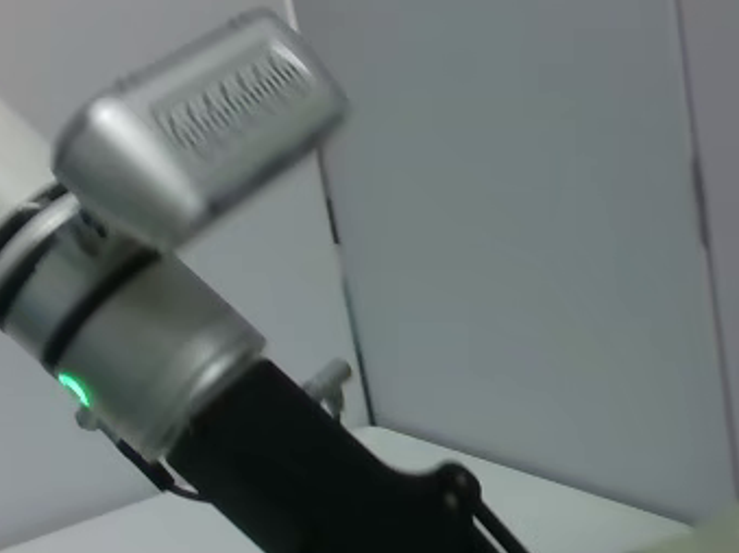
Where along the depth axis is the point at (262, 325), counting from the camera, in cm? The point at (262, 325) sits about 100.7 centimetres away.
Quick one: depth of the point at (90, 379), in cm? Approximately 43.3 centimetres.
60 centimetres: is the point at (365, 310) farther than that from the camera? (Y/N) Y
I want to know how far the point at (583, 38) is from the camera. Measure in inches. About 28.6 inches.
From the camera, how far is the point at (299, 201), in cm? Estimated at 102.0 centimetres.
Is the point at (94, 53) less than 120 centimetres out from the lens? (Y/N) Y
